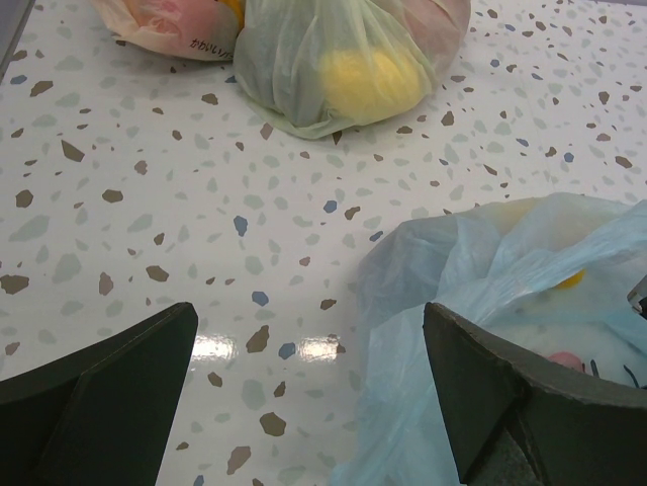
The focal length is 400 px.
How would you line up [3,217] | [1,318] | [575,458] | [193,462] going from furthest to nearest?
1. [3,217]
2. [1,318]
3. [193,462]
4. [575,458]

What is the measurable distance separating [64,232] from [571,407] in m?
0.397

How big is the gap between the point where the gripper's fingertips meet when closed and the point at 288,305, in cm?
20.0

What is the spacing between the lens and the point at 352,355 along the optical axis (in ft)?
1.094

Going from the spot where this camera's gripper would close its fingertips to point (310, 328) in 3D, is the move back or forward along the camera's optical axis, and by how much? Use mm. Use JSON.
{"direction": "forward", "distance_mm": 190}

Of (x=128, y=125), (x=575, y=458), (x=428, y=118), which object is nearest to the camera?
(x=575, y=458)

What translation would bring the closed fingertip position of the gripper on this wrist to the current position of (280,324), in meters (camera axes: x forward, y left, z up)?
(0.188, 0.034, -0.042)

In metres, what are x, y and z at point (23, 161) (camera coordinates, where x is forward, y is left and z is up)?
(0.369, 0.290, 0.080)

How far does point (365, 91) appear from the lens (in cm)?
35.5

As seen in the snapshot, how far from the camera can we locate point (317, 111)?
386 millimetres

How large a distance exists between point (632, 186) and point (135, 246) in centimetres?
53.6

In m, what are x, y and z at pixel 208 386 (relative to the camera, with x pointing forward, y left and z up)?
(0.310, 0.096, -0.111)

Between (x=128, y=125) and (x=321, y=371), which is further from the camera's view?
(x=128, y=125)

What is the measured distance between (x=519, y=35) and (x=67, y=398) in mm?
639

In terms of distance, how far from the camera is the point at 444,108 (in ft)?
1.516

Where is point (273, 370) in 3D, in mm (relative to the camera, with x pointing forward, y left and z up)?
(321, 46, -101)

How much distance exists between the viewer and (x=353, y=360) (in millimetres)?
332

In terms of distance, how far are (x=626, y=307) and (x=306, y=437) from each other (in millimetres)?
330

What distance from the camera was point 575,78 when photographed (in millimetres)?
514

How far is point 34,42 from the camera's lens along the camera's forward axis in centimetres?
42.8

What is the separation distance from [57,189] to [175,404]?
325 mm

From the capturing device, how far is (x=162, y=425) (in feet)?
0.383

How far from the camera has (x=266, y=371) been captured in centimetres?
32.0

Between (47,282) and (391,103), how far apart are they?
1.127 ft

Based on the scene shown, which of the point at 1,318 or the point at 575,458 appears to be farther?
the point at 1,318

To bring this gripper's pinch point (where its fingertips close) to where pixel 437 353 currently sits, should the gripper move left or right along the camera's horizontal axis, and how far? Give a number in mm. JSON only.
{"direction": "right", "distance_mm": 44}
